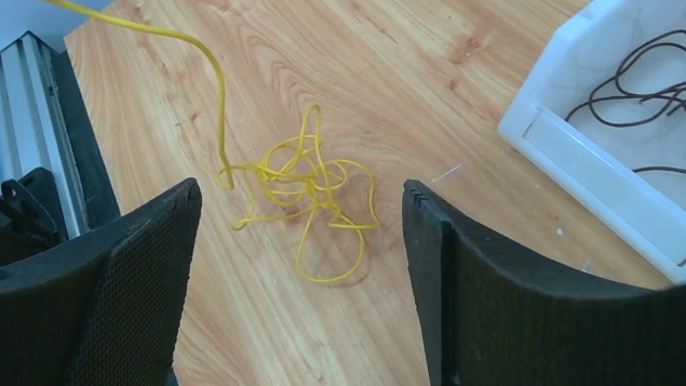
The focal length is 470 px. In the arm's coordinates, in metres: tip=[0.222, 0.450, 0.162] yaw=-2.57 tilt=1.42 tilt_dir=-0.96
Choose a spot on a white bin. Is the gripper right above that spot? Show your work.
White bin: at (667, 222)
Spot straight below the gripper: (391, 291)
Error right in the image ≈ 0.133 m
Error up in the image ≈ 0.011 m
Image right, in the arm's axes = (cos(yaw), sin(yaw)) = (cos(-2.57), sin(-2.57)) = (-0.841, -0.541)
Image up, in the arm's axes = (-sin(yaw), cos(yaw)) = (0.541, -0.841)
Move = error right × image right + error up × image up = 0.133 × (-0.841, -0.541) + 0.011 × (0.541, -0.841) = (-0.106, -0.081) m
Goal = tip + move = (0.222, 0.450) + (-0.106, -0.081) = (0.116, 0.369) m
Distance to move = √((-0.106)² + (-0.081)²) = 0.133 m
Lined up (within 0.02 m)? 0.133 ≥ 0.02, so no
